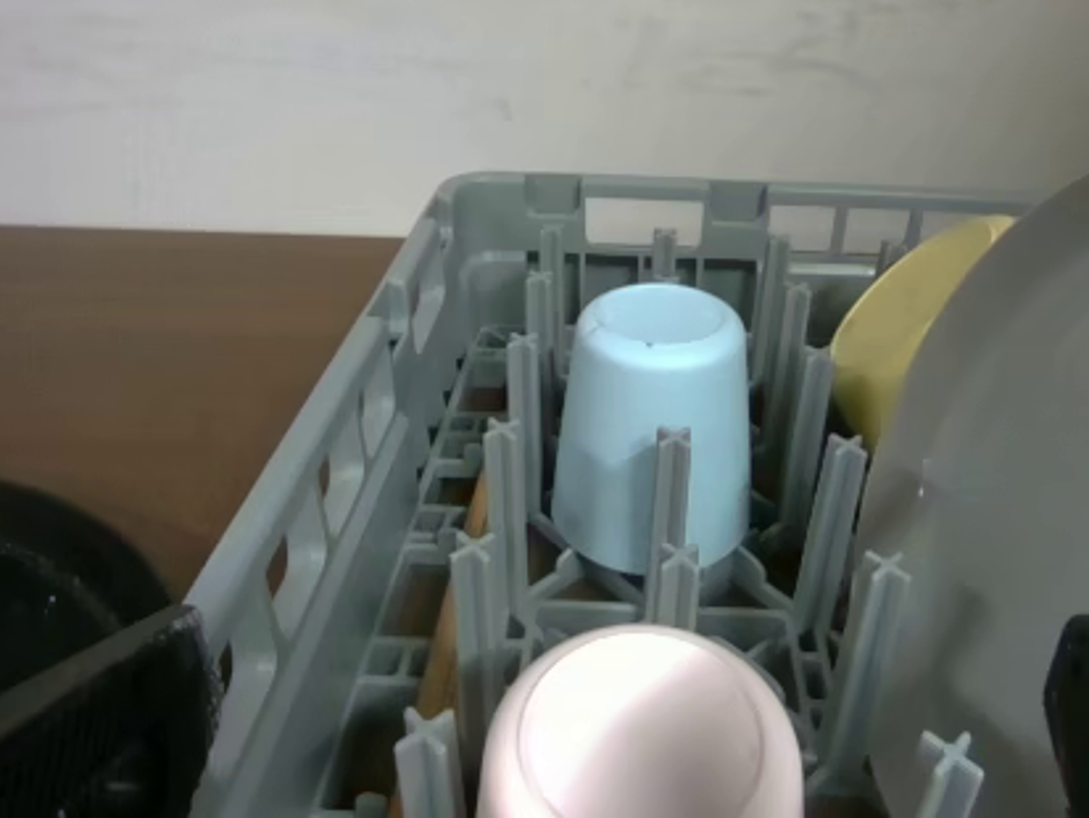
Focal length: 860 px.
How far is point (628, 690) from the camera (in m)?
0.164
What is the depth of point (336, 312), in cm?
52.9
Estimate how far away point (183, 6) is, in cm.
55.3
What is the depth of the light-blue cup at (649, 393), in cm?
30.2
